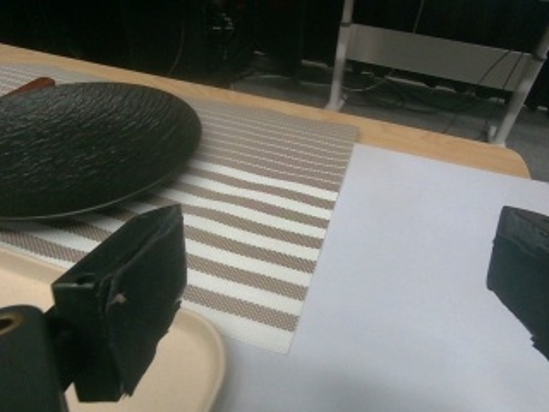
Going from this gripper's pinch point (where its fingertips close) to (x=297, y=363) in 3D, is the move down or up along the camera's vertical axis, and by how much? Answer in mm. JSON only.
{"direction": "down", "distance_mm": 79}

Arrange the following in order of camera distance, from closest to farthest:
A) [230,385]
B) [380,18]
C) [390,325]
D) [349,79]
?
[230,385]
[390,325]
[380,18]
[349,79]

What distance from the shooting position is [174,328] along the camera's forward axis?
0.697ft

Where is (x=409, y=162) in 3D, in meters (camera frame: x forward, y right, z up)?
(0.354, 0.131, 0.042)

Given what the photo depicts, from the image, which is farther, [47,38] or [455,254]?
[47,38]

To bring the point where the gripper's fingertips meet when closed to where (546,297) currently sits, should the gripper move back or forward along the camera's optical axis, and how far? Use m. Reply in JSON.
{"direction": "back", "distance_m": 0.040}

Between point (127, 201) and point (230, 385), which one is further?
point (127, 201)

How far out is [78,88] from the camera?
39.3cm

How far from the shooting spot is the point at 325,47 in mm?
1987

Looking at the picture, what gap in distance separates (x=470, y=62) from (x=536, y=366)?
151.1 cm

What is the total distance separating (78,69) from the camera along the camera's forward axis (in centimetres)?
53.1

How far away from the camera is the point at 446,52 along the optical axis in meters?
1.431

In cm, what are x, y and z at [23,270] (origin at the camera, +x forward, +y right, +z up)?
(23.7, -15.3, -3.9)

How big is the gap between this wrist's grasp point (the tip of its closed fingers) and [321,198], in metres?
0.198

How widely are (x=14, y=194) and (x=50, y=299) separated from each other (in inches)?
4.04

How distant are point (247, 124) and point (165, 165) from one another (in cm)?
12.5

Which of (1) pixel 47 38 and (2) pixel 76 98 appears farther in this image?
(1) pixel 47 38

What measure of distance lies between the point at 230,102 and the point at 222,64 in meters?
1.491

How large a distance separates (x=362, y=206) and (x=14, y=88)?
40.7cm

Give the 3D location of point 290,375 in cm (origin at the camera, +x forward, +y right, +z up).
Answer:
(19.8, 0.9, -9.0)

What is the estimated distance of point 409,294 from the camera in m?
0.238

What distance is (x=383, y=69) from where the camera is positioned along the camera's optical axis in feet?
6.462

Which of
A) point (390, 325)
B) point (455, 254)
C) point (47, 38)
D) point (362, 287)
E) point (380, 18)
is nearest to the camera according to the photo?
point (390, 325)

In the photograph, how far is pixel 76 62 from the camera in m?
0.551

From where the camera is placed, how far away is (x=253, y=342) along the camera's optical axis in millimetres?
211

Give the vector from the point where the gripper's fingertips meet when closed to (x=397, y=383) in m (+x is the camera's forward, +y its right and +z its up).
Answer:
(0.083, 0.049, -0.088)

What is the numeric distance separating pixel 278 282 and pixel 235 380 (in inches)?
2.64
